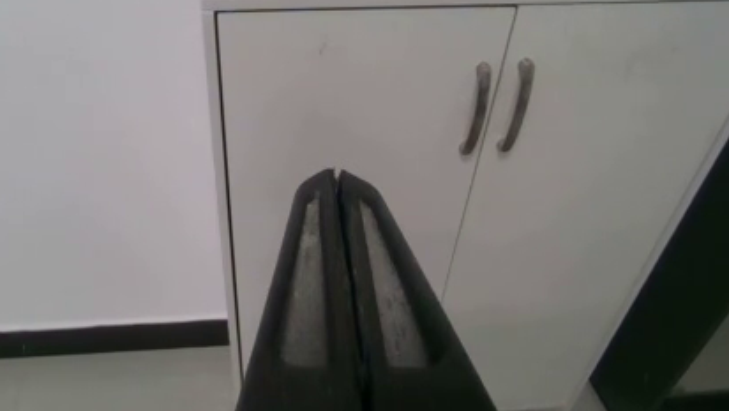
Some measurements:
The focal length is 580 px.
Estimate the camera's range to the point at (500,136).
A. 0.261 m B. 0.536 m C. 0.127 m D. 0.062 m
B. 0.536 m
Please estimate how far the point at (210,64) lies from the point at (408,143).
A. 0.187 m B. 0.115 m
A. 0.187 m
Which of the point at (699,374) and the point at (210,64) is at the front, depth-wise?
A. the point at (210,64) B. the point at (699,374)
A. the point at (210,64)
What's the range from the camera to the point at (585,267)?
A. 0.180 m B. 1.313 m C. 0.350 m D. 0.678 m
D. 0.678 m
Can you tell how far the point at (408,143) is from the camera?
A. 0.868 m B. 0.183 m C. 0.516 m D. 0.307 m
C. 0.516 m
Judging from the image, how far is the point at (585,267) from the point at (699,374)?
A. 0.182 m B. 0.797 m C. 0.381 m
C. 0.381 m
